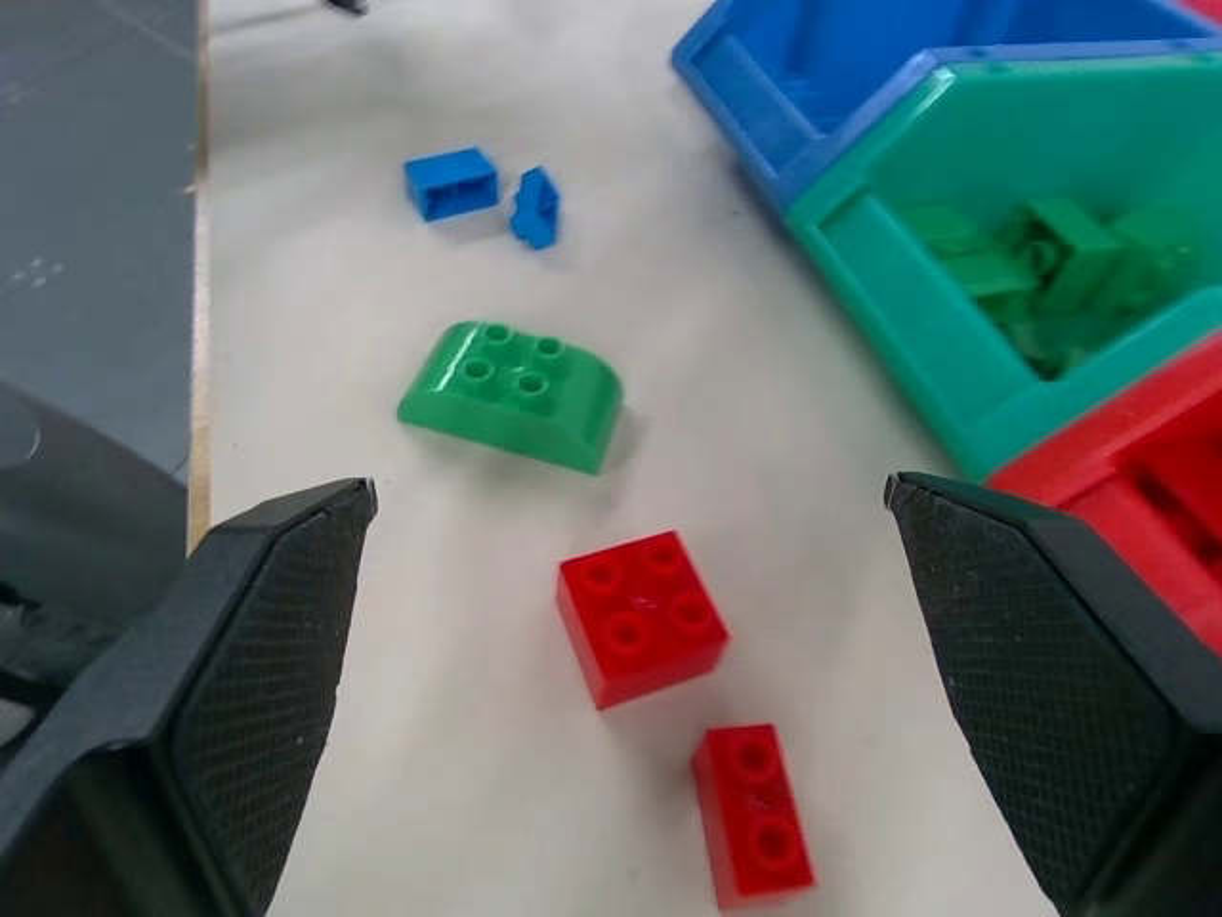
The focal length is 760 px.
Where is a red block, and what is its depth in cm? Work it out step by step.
Position in the image: (646, 631)
Opposite edges: (616, 546), (666, 684)
Span in the image = √((666 - 616)² + (684 - 546)²) = 147 px
Real span ≈ 3.5 cm
Distance = focal length · real span / span in the image = 760 · 3.5 / 147 = 18.1 cm
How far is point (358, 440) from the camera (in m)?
0.225
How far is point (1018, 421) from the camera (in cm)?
19.5
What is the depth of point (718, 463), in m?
0.229
